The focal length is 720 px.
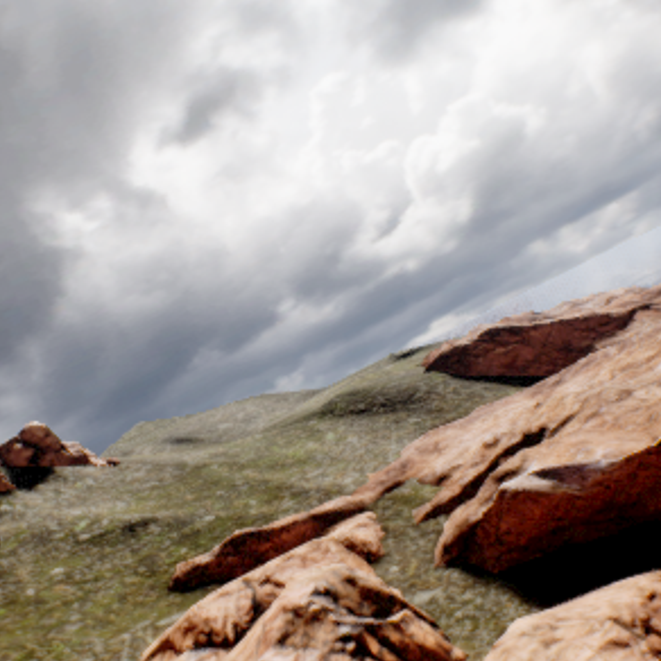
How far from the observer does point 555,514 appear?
47848mm

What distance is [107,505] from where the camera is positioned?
251 feet

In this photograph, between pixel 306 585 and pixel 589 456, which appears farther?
pixel 589 456

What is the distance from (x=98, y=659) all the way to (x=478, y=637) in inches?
1004

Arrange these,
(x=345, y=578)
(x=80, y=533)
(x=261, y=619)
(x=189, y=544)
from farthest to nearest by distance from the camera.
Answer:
(x=80, y=533) → (x=189, y=544) → (x=261, y=619) → (x=345, y=578)

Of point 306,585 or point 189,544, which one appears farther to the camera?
point 189,544

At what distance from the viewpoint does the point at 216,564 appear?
57.9m

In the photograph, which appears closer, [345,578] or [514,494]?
[345,578]

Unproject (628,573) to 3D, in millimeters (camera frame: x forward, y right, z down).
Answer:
(44736, 17541, 14892)

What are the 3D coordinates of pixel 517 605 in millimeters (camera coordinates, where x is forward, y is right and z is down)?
(44466, 11028, 16936)

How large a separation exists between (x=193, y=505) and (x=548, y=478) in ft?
125

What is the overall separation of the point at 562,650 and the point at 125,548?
43473 mm

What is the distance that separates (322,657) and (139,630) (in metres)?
21.1

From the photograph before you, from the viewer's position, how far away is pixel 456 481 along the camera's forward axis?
60.4m

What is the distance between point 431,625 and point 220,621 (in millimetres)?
13523

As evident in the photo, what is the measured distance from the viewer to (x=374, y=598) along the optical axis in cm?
4187

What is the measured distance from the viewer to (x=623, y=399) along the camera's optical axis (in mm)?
57241

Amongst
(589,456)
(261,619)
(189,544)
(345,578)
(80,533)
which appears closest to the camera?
(345,578)

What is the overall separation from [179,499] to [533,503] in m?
40.8

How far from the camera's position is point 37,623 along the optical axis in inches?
2152

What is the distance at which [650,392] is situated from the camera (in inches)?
2237

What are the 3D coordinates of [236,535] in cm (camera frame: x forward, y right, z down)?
(5894, -806, 1735)

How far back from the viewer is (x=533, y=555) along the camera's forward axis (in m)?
49.0
